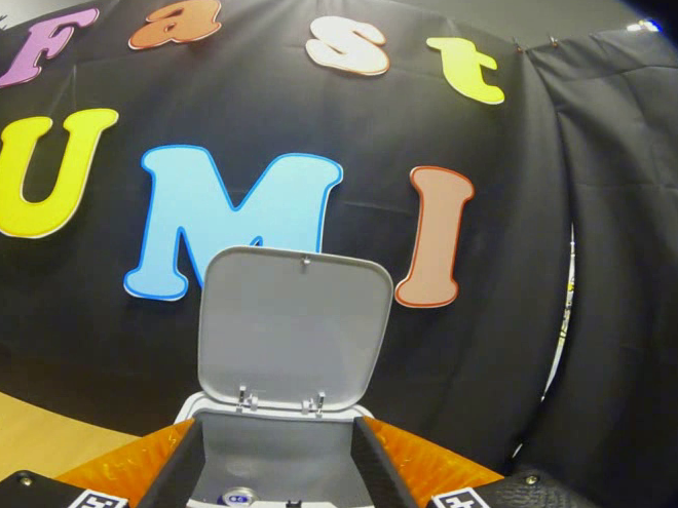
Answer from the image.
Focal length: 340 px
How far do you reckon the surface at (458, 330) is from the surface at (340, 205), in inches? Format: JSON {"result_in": 14.9}
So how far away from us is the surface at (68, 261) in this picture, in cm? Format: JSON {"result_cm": 42.6}
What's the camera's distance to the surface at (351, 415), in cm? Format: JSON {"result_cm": 34.4}
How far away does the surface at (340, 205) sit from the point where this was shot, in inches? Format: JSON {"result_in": 21.5}
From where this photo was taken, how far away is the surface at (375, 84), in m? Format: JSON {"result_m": 0.585}
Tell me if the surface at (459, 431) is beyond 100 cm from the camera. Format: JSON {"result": false}
